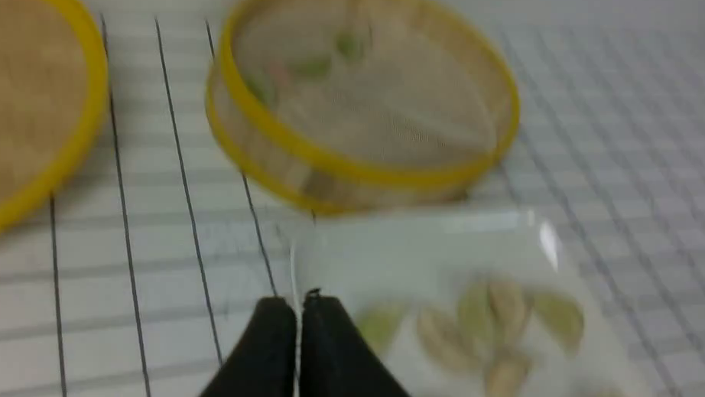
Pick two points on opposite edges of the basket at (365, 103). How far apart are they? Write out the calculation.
True size ≈ 26.5 cm
Opposite edges: (207, 94), (517, 94)
Size in pixels = 517 − 207 = 310 px
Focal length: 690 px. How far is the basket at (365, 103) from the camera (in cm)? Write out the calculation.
Depth = focal length × true size / size in pixels = 690 × 26.5 / 310 = 59.0 cm
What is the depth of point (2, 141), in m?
0.463
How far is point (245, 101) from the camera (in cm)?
50.4
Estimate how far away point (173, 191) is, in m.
0.513
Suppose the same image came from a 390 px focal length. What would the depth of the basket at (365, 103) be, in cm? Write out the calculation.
Depth = focal length × true size / size in pixels = 390 × 26.5 / 310 = 33.3 cm
